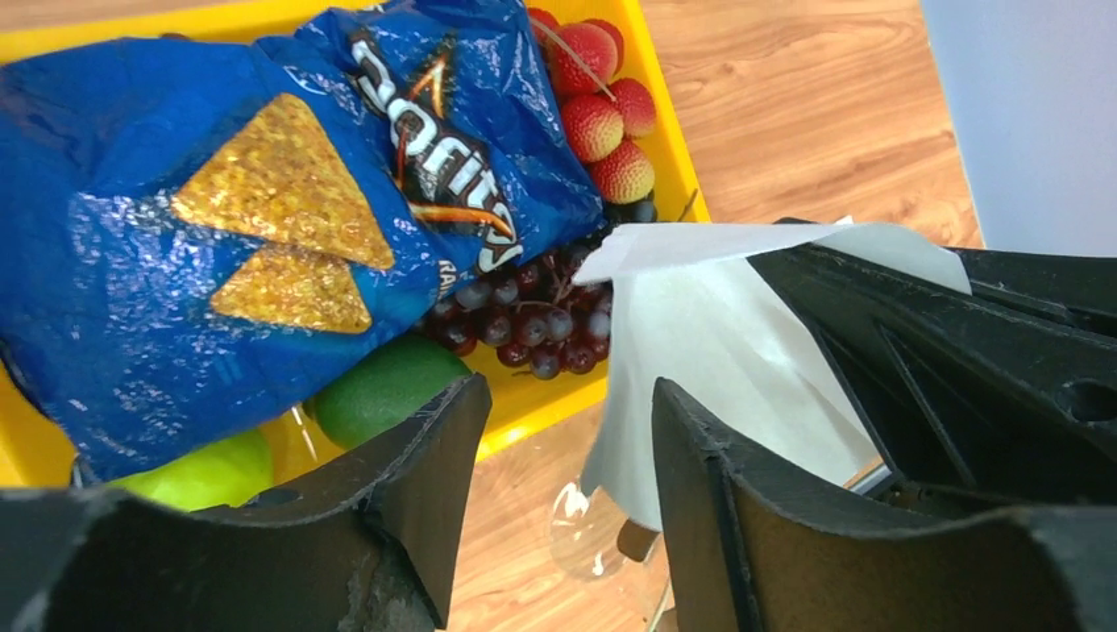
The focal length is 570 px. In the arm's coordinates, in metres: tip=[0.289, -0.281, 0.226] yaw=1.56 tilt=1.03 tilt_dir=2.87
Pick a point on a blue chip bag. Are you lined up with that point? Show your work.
Blue chip bag: at (265, 190)
Spot straight below the gripper: (425, 374)
Error right in the image ~ -0.081 m
Error up in the image ~ 0.069 m
Image right, in the arm's axes = (cos(yaw), sin(yaw)) = (cos(1.56), sin(1.56)) = (0.011, 1.000)
Image up, in the arm's axes = (-sin(yaw), cos(yaw)) = (-1.000, 0.011)
Move = error right * image right + error up * image up = -0.081 * (0.011, 1.000) + 0.069 * (-1.000, 0.011) = (-0.070, -0.080) m
Target = tip + move = (0.289, -0.281) + (-0.070, -0.080) = (0.219, -0.361) m
Length of the move = sqrt((-0.070)**2 + (-0.080)**2) = 0.106 m
Lined up (within 0.02 m)? 0.106 >= 0.02, so no
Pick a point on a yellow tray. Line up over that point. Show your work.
Yellow tray: at (532, 404)
Spot straight below the gripper: (425, 374)
Error right in the image ~ 0.052 m
Error up in the image ~ -0.015 m
Image right, in the arm's axes = (cos(yaw), sin(yaw)) = (cos(1.56), sin(1.56)) = (0.011, 1.000)
Image up, in the arm's axes = (-sin(yaw), cos(yaw)) = (-1.000, 0.011)
Move = error right * image right + error up * image up = 0.052 * (0.011, 1.000) + (-0.015) * (-1.000, 0.011) = (0.016, 0.052) m
Target = tip + move = (0.289, -0.281) + (0.016, 0.052) = (0.305, -0.229) m
Length of the move = sqrt(0.016**2 + 0.052**2) = 0.054 m
Lined up before the move (within 0.02 m)? 0.054 >= 0.02, so no
